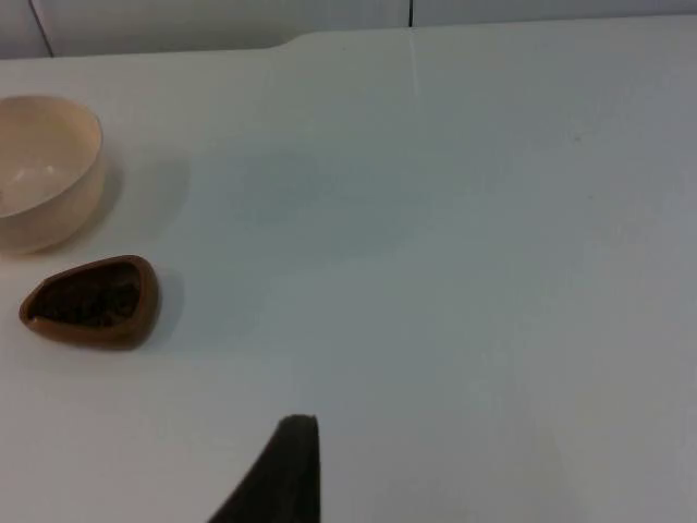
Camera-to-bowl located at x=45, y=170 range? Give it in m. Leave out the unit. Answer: 0.582
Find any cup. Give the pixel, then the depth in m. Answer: x=93, y=302, 0.461m
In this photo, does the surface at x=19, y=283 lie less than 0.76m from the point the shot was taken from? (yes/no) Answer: yes
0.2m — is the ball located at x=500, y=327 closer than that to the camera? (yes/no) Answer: not in view
